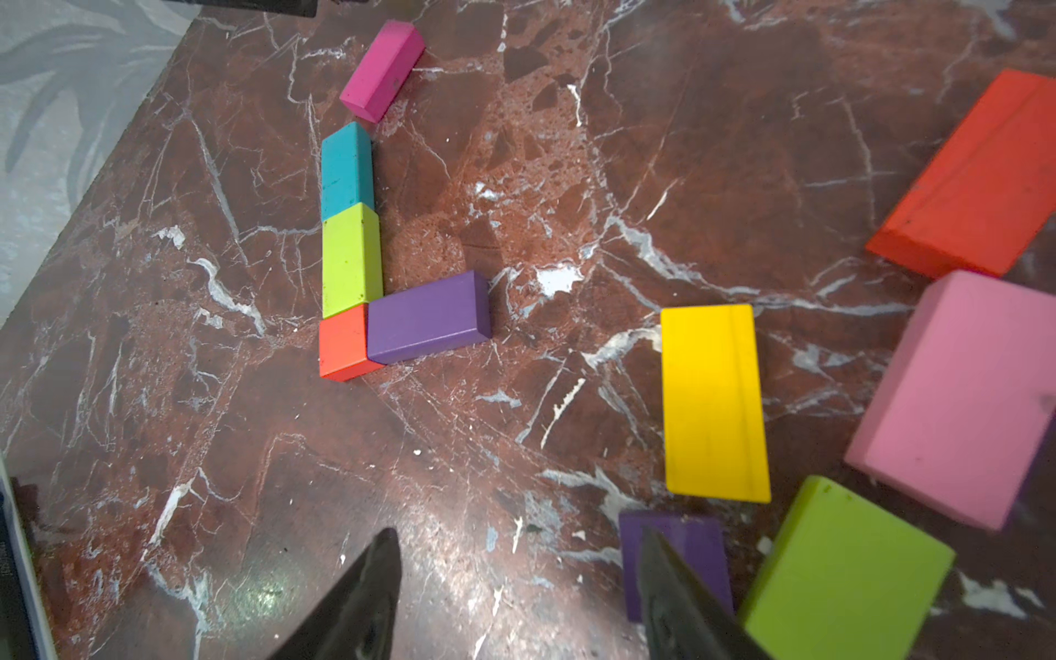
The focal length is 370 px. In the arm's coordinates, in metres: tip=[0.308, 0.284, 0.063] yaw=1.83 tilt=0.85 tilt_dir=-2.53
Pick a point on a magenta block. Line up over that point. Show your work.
Magenta block: pixel (397, 47)
Spot straight below the gripper: (569, 517)
Error right in the image ≈ -0.095 m
Error up in the image ≈ 0.253 m
Image right, in the arm's axes = (cos(yaw), sin(yaw)) = (cos(1.83), sin(1.83)) = (-0.256, 0.967)
Image up, in the arm's axes = (-sin(yaw), cos(yaw)) = (-0.967, -0.256)
Move = error right * image right + error up * image up = -0.095 * (-0.256, 0.967) + 0.253 * (-0.967, -0.256) = (-0.220, -0.157) m
New position = tip + move = (0.308, 0.284) + (-0.220, -0.157) = (0.088, 0.127) m
Distance to move = sqrt((-0.220)^2 + (-0.157)^2) = 0.270 m
Lined up before moving (within 0.02 m)? 0.270 >= 0.02, so no
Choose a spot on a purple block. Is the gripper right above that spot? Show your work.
Purple block: pixel (434, 317)
Spot straight below the gripper: (569, 517)
Error right in the image ≈ -0.056 m
Error up in the image ≈ 0.078 m
Image right, in the arm's axes = (cos(yaw), sin(yaw)) = (cos(1.83), sin(1.83)) = (-0.256, 0.967)
Image up, in the arm's axes = (-sin(yaw), cos(yaw)) = (-0.967, -0.256)
Move = error right * image right + error up * image up = -0.056 * (-0.256, 0.967) + 0.078 * (-0.967, -0.256) = (-0.061, -0.074) m
New position = tip + move = (0.308, 0.284) + (-0.061, -0.074) = (0.247, 0.210) m
Distance to move = sqrt((-0.061)^2 + (-0.074)^2) = 0.096 m
Lined up (within 0.02 m)? 0.096 >= 0.02, so no
